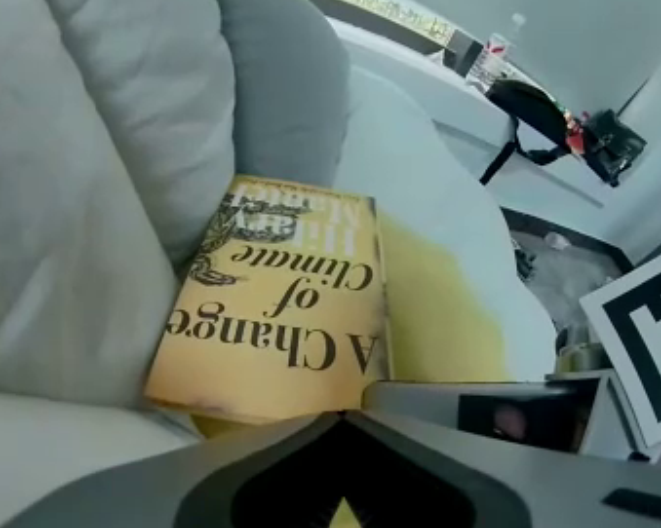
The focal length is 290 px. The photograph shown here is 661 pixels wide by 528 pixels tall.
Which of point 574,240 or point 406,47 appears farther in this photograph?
point 574,240

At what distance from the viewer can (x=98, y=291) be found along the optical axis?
5.13 inches

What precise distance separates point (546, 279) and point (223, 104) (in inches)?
48.71

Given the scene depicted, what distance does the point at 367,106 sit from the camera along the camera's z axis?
0.42 metres

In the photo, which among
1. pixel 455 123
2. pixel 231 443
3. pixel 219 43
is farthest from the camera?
pixel 455 123

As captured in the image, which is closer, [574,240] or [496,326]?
[496,326]

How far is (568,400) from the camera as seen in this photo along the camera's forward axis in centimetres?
9.5

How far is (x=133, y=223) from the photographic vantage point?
0.17 metres

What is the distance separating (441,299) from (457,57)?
87.8cm

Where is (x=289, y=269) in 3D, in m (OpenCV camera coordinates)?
(-0.034, 0.005, 0.243)

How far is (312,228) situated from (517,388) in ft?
0.71

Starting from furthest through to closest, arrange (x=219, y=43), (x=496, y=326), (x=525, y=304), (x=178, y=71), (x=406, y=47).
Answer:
(x=406, y=47) > (x=525, y=304) > (x=496, y=326) > (x=219, y=43) > (x=178, y=71)

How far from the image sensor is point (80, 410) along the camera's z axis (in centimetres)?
11.2

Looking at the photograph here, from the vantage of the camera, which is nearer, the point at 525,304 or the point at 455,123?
the point at 525,304

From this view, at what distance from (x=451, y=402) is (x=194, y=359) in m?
0.16

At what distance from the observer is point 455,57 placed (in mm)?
784

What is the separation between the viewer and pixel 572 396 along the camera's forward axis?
0.09m

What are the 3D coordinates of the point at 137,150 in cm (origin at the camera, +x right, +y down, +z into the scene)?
(-13.7, -8.1, 18.2)

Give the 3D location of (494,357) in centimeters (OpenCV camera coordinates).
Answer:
(19.6, 11.1, 31.4)

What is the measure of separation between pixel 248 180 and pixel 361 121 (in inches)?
8.36

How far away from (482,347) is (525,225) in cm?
107.0

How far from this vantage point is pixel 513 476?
0.179 ft

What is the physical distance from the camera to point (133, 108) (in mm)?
167
